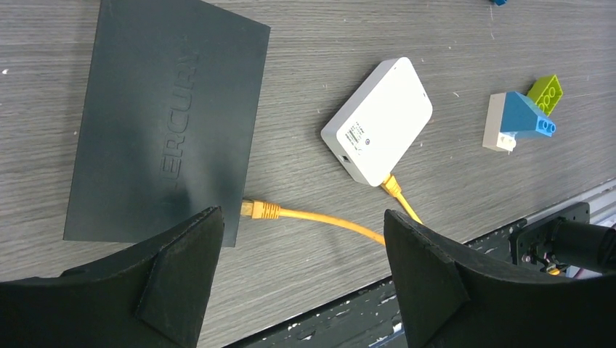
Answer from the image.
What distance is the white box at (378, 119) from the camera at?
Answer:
Around 26.5 centimeters.
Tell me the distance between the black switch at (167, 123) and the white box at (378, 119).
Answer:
It's about 16.3 centimeters.
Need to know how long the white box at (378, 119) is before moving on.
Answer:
Estimated 10.6 centimeters.
